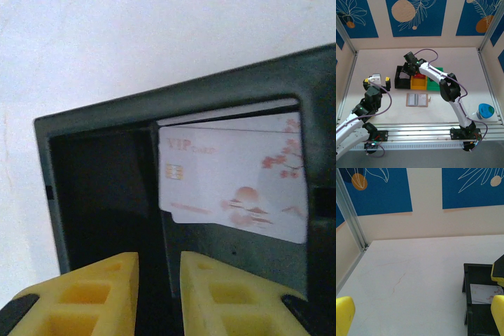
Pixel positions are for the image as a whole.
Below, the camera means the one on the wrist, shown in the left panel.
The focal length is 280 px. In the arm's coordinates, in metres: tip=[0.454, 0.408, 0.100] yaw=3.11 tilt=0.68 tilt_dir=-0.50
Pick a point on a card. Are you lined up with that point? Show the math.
Card: pixel (234, 182)
Going straight down, the gripper lands at: (237, 210)
Gap right in the image ~ -0.002 m
Gap up in the image ~ 0.016 m
Image right, in the arm's axes = (cos(yaw), sin(yaw)) = (cos(3.11), sin(3.11)) = (-1.000, 0.032)
Image up, in the arm's axes = (-sin(yaw), cos(yaw)) = (-0.032, -1.000)
Move = gap right * image right + gap up * image up = -0.002 * (-1.000, 0.032) + 0.016 * (-0.032, -1.000) = (0.001, -0.016) m
Target = tip + move = (0.454, 0.408) + (0.001, -0.016) = (0.455, 0.392) m
Length of the move = sqrt(0.001**2 + (-0.016)**2) = 0.016 m
Lined up (within 0.02 m)? 0.016 < 0.02, so yes
